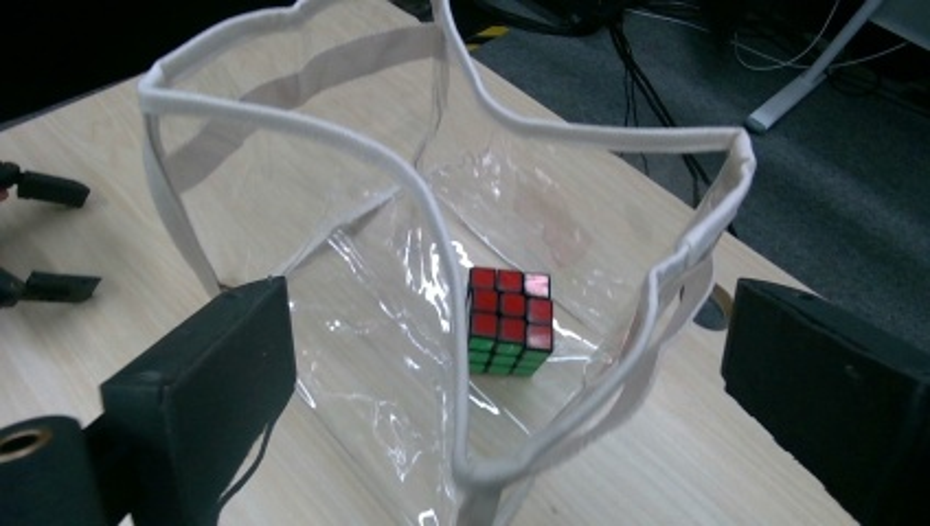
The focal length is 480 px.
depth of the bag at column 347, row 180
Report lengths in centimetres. 43.6 centimetres
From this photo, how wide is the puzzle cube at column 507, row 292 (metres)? 0.054 metres
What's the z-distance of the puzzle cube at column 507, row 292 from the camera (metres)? 0.319 metres
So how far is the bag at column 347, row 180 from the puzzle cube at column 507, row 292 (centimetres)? 20.3 centimetres
